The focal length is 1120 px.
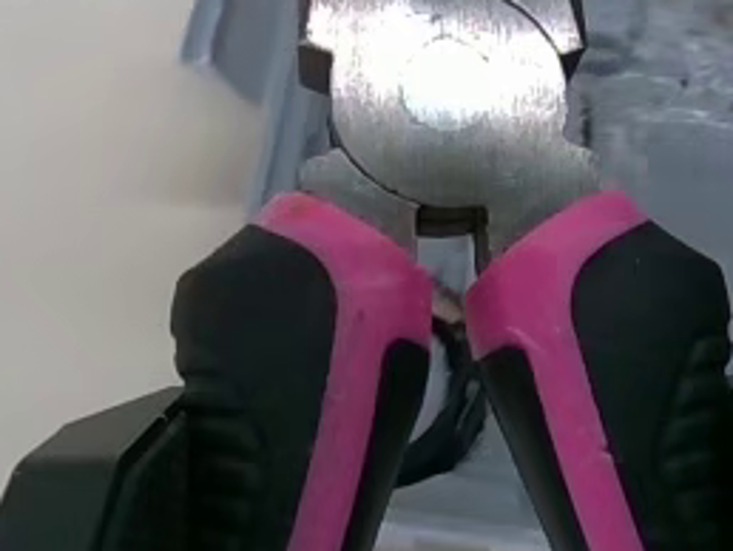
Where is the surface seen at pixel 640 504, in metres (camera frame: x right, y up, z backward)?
(0.020, -0.017, -0.083)

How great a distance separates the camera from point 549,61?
10.5 centimetres

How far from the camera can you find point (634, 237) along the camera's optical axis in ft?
0.299

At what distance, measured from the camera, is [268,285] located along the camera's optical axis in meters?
0.091

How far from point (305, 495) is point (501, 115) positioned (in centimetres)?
4.0

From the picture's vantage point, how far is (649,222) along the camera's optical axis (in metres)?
0.093

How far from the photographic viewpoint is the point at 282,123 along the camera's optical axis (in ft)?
0.794

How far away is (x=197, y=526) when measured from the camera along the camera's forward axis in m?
0.084

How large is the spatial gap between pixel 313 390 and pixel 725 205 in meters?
0.168

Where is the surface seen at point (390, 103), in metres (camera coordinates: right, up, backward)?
(0.002, 0.016, -0.104)

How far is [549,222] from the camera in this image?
0.094 m

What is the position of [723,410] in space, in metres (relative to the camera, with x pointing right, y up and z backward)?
(0.027, -0.011, -0.087)

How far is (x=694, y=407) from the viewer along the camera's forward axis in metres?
0.085

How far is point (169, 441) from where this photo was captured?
0.081 meters
